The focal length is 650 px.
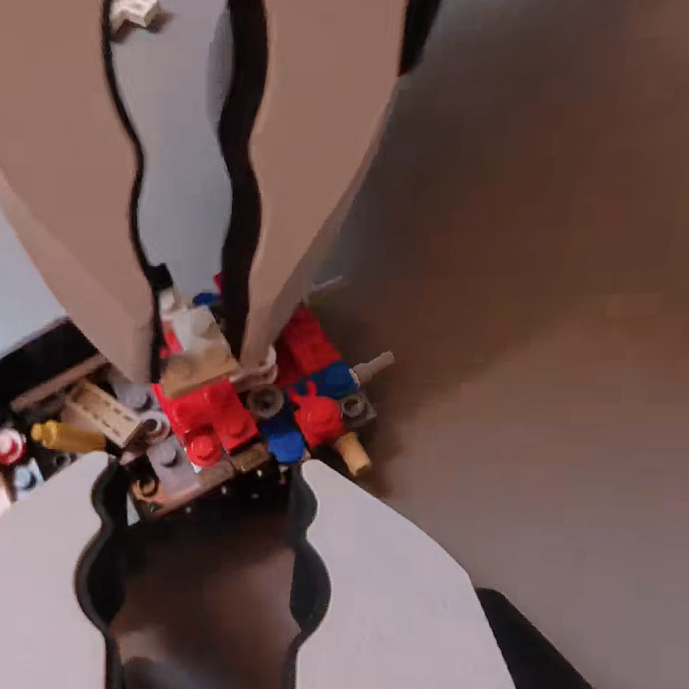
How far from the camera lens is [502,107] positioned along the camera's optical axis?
0.205 meters

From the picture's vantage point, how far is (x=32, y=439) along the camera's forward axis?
0.462 ft

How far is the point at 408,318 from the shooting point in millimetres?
173

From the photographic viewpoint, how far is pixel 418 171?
0.195 metres

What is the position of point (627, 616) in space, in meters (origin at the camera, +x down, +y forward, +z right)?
(0.057, 0.138, 0.057)

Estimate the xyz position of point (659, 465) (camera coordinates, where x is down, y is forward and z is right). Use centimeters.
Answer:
(2.9, 15.5, 6.6)

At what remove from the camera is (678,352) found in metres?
0.169

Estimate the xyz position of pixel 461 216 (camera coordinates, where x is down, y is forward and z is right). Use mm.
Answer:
(-28, 188, 26)

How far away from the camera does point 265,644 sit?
0.433 ft

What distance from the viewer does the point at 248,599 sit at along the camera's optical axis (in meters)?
0.137

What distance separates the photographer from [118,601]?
0.314 ft

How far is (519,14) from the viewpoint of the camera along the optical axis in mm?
220
